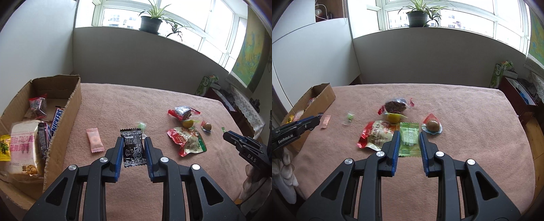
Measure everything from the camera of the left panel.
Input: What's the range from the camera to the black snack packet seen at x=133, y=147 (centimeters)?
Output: 11 cm
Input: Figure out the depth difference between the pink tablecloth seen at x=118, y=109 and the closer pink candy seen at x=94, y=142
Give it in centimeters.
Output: 8 cm
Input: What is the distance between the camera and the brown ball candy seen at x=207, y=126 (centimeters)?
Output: 24 cm
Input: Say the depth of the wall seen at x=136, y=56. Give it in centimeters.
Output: 62 cm
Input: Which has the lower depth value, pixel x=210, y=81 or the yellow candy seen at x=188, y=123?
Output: the yellow candy seen at x=188, y=123
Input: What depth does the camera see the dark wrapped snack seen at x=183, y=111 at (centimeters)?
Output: 22 cm
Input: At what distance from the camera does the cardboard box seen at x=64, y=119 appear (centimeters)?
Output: 12 cm
